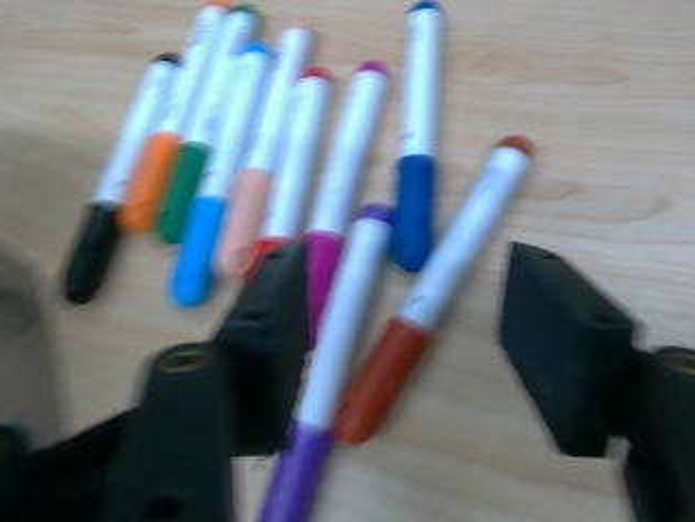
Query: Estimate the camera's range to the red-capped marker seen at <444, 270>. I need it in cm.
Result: 17.4 centimeters
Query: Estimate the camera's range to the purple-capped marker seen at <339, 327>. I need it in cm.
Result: 17.5 centimeters
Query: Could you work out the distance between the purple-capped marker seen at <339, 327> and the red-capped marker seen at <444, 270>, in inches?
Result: 1.7 inches
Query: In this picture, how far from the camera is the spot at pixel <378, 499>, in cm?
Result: 16.5 centimeters
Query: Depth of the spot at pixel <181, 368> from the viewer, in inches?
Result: 2.7 inches
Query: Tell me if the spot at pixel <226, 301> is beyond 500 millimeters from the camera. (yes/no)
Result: no
